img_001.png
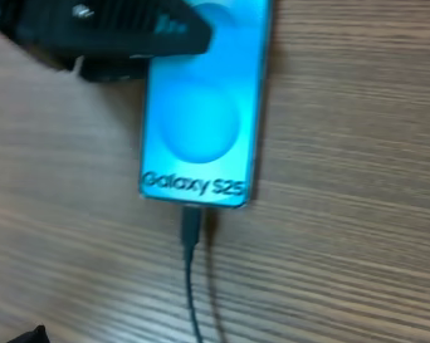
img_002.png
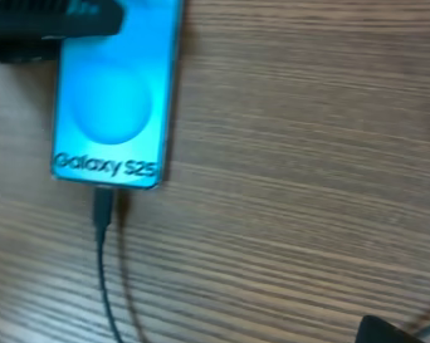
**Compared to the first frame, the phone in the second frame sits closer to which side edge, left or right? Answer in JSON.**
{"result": "left"}

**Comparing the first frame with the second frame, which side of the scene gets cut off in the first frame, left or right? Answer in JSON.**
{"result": "right"}

